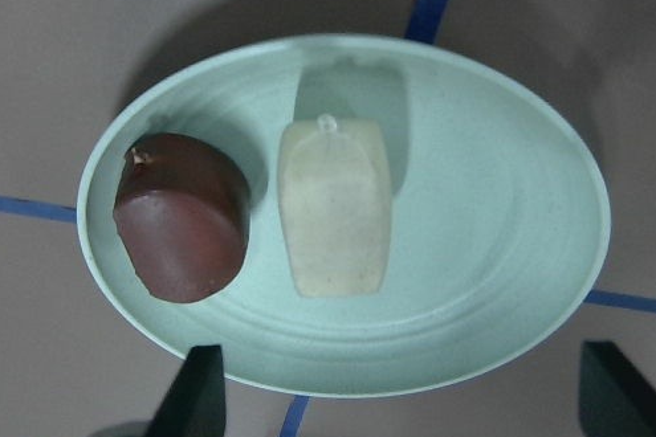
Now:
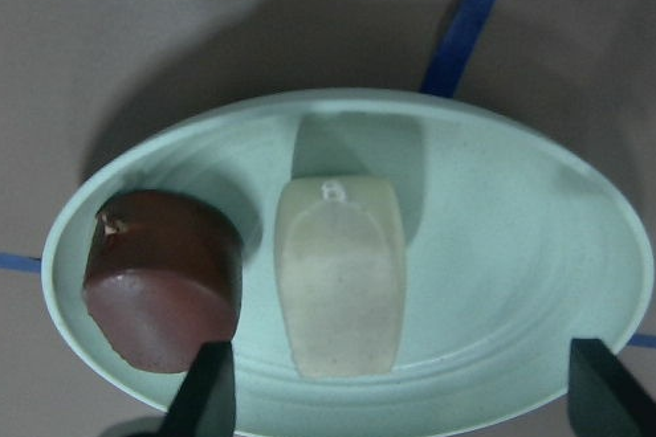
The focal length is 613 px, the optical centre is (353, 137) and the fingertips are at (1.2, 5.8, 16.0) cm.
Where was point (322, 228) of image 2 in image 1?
[318, 153]
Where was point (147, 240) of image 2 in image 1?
[169, 169]
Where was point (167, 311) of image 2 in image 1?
[185, 232]
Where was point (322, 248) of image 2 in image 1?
[318, 170]
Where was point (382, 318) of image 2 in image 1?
[370, 239]
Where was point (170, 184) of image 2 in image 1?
[189, 130]
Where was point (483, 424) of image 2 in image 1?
[472, 374]
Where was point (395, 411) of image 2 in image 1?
[391, 365]
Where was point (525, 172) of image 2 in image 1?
[496, 121]
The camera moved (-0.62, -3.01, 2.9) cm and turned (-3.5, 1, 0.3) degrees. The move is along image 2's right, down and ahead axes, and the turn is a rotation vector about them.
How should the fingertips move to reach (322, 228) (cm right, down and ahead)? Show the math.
In image 1: (318, 153)
Lens distortion: small
With the camera's turn undone = (318, 153) rotated by (3.5, -1, -0.3) degrees = (307, 116)
Parallax in y = 116 − 228 = -112 px
Pixels from centre = 116 − 137 = -21 px
Depth = (focal length × move down − pixels from centre × move ahead) ÷ parallax = (613 × (-3.01) − (-21) × 2.9) ÷ (-112) = (-1845.13 − (-60.9)) ÷ (-112) = -1784.23 ÷ (-112) = 15.9 cm
Right of the camera = (x − centre x) × depth ÷ focal length = (322 − 353) × 15.9 ÷ 613 = -0.8 cm
Down from the camera = (y − centre y) × depth ÷ focal length = (228 − 137) × 15.9 ÷ 613 = 2.4 cm
Offset = (right, down, depth) − fingertips = (-0.8, 2.4, 15.9) − (1.2, 5.8, 16.0) = (-2.0, -3.4, -0.1) cm
Would the fingertips close on that exact spot? no
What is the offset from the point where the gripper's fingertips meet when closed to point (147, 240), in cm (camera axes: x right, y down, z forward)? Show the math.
In image 1: (169, 169)
Lens distortion: small
With the camera's turn undone = (169, 169) rotated by (3.5, -1, -0.3) degrees = (158, 133)
Parallax in y = 133 − 240 = -107 px
Pixels from centre = 133 − 137 = -4 px
Depth = (focal length × move down − pixels from centre × move ahead) ÷ parallax = (613 × (-3.01) − (-4) × 2.9) ÷ (-107) = (-1845.13 − (-11.6)) ÷ (-107) = -1833.53 ÷ (-107) = 17.1 cm
Right of the camera = (x − centre x) × depth ÷ focal length = (147 − 353) × 17.1 ÷ 613 = -5.7 cm
Down from the camera = (y − centre y) × depth ÷ focal length = (240 − 137) × 17.1 ÷ 613 = 2.9 cm
Offset = (right, down, depth) − fingertips = (-5.7, 2.9, 17.1) − (1.2, 5.8, 16.0) = (-6.9, -2.9, 1.1) cm
Would the fingertips close on that exact spot? no
